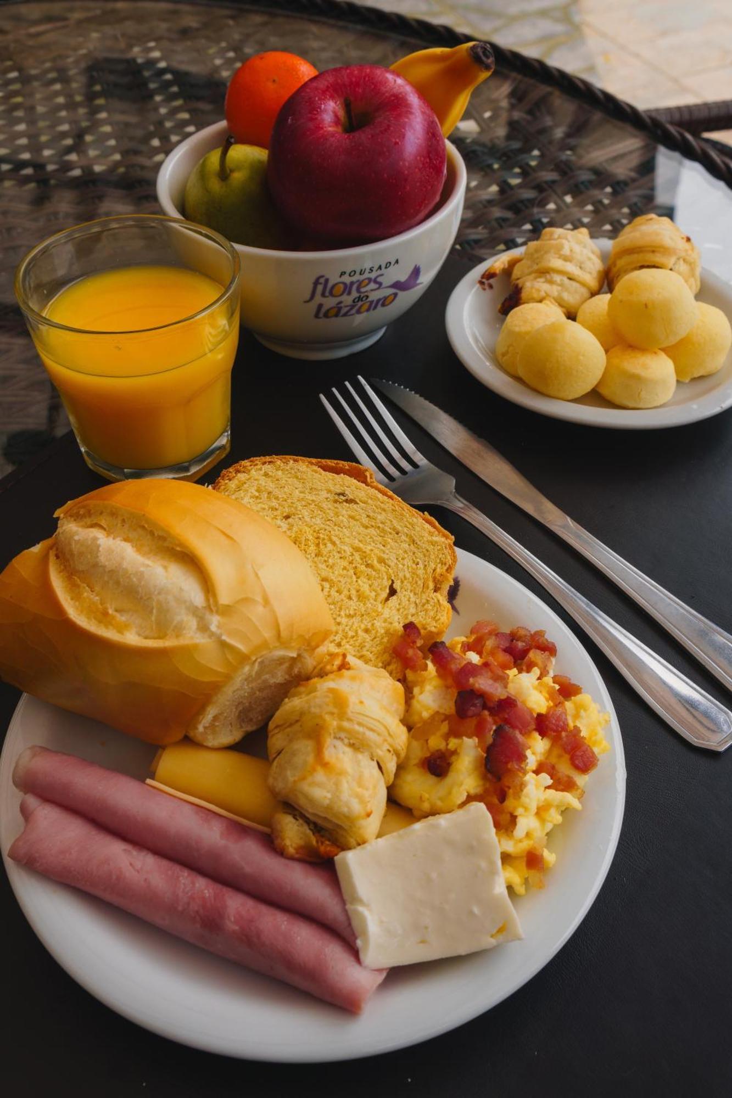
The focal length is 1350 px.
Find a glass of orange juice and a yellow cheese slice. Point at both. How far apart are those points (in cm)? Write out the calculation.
Glass of orange juice: at (139, 339), depth ≈ 49.9 cm
Yellow cheese slice: at (233, 784), depth ≈ 43.1 cm
Difference across the image ≈ 15.8 cm
Depth difference = 49.9 - 43.1 = 6.8 cm
Total distance = √(difference across the image² + depth difference²) = √(15.8² + 6.8²) = 17.2 cm
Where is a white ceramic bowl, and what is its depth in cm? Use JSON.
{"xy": [329, 278], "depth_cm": 55.3}
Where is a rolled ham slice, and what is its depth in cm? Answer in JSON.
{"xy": [193, 906], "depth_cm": 40.0}
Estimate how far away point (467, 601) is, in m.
0.489
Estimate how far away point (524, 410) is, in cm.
59.0
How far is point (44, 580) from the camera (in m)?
0.443
